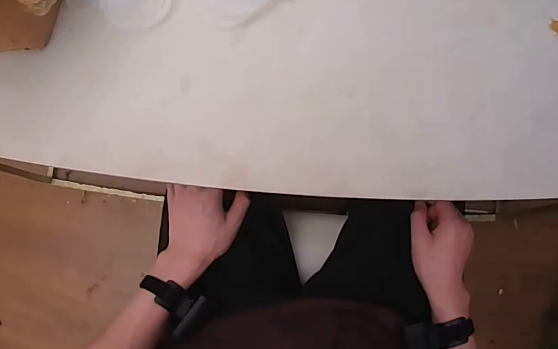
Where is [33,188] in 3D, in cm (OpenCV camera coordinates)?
(-74.8, 7.1, 112.1)

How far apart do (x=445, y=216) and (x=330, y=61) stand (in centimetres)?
25.8

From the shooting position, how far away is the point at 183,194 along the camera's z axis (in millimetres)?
559

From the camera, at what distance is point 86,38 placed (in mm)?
447

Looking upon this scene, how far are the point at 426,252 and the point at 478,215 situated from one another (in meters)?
0.71

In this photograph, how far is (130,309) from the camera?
476mm

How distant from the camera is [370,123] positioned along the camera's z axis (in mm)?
425

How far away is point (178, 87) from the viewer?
0.44 m

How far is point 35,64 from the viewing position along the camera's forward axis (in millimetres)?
442

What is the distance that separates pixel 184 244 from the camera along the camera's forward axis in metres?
0.53

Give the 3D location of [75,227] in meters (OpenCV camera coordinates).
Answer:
(-0.610, 0.183, 1.159)

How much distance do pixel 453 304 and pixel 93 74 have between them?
1.733 ft

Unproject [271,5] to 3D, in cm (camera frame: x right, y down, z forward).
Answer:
(-0.5, -18.7, 43.7)

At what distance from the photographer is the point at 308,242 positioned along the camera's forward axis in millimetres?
667

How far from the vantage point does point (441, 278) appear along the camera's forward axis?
0.49m

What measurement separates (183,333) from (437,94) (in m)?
0.42
